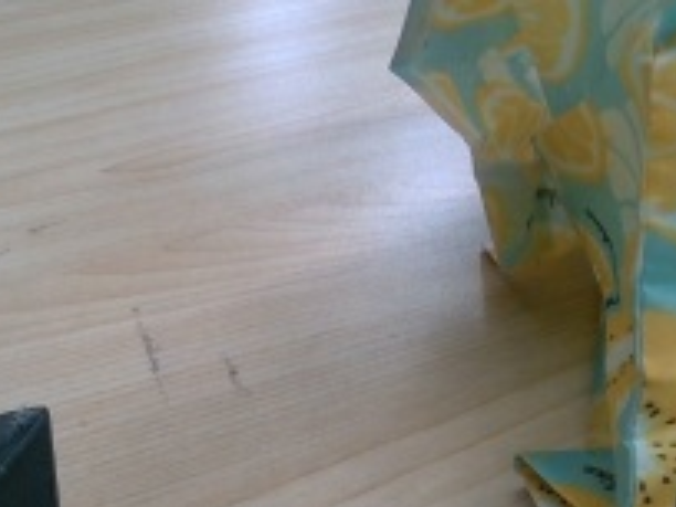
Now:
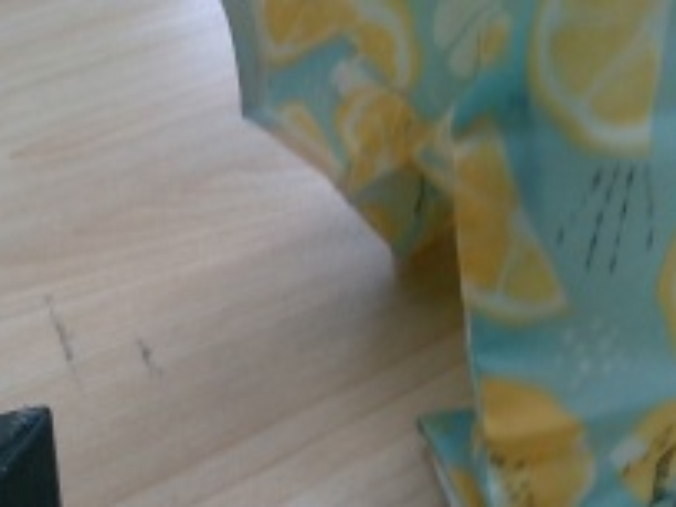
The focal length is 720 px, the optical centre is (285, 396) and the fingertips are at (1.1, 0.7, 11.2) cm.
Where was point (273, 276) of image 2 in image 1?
[363, 307]
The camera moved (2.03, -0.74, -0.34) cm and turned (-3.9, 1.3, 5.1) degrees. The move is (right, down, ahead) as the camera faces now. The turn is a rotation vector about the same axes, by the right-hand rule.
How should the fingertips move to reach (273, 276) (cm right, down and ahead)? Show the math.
Same point in image 1: (363, 307)
Lens distortion: small
Without the rotation = (363, 307) rotated by (3.9, -1.3, -5.1) degrees = (337, 251)
Disparity in x = 337 - 273 = 64 px
Pixels from centre = 337 - 285 = 52 px
Depth = (focal length * move right - pixels from centre * move ahead) / disparity = (720 * 2.03 - 52 * (-0.34)) / 64 = (1461.6 - (-17.68)) / 64 = 1479.28 / 64 = 23.1 cm
Right of the camera = (x - centre x) * depth / focal length = (273 - 285) * 23.1 / 720 = -0.4 cm
Down from the camera = (y - centre y) * depth / focal length = (276 - 396) * 23.1 / 720 = -3.9 cm
From the fingertips = (right, down, depth) - fingertips = (-0.4, -3.9, 23.1) - (1.1, 0.7, 11.2) = (-1.5, -4.6, 11.9) cm
Would closing now pinch that exact spot? no
